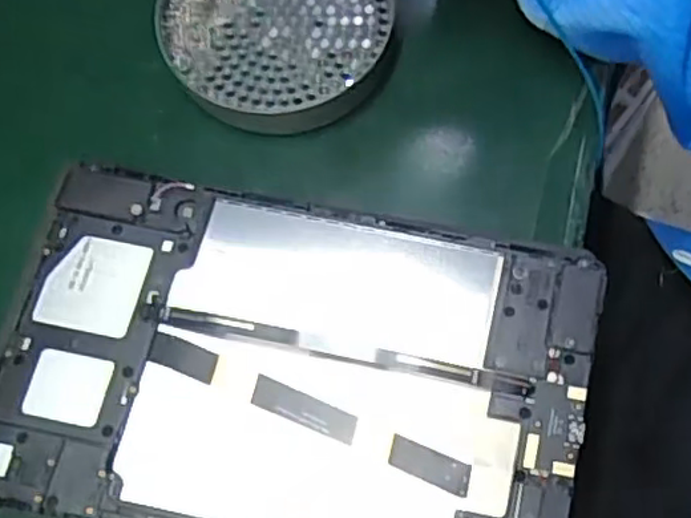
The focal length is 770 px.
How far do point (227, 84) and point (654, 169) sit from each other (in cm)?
90.5

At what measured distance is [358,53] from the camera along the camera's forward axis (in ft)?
1.286

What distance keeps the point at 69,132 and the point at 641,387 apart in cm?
36.7

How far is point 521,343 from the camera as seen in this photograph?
316 millimetres

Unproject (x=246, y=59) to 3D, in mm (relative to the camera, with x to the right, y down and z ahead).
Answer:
(-47, -98, 398)

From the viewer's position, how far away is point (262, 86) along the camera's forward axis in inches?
15.39

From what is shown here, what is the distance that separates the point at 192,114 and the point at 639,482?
1.105 feet

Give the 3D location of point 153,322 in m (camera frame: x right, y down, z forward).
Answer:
(-0.080, 0.027, 0.340)

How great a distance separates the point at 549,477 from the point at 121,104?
0.273 m

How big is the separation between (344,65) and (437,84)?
0.159 ft

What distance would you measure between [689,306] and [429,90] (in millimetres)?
243

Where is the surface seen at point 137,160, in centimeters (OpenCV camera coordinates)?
(-9.8, -4.7, 39.1)

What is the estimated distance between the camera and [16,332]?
13.48 inches

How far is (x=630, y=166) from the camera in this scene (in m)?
1.132

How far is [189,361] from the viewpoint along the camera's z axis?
331mm

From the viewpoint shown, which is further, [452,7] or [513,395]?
[452,7]

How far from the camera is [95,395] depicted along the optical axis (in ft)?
1.314

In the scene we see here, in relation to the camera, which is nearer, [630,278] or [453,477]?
[453,477]

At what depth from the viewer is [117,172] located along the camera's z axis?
0.364 metres

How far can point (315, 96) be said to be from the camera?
387 millimetres

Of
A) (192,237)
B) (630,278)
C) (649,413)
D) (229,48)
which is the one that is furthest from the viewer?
(630,278)

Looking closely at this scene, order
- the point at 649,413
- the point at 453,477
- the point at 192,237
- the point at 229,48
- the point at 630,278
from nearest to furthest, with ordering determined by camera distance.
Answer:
the point at 453,477, the point at 192,237, the point at 229,48, the point at 649,413, the point at 630,278

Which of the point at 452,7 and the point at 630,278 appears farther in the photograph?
the point at 630,278
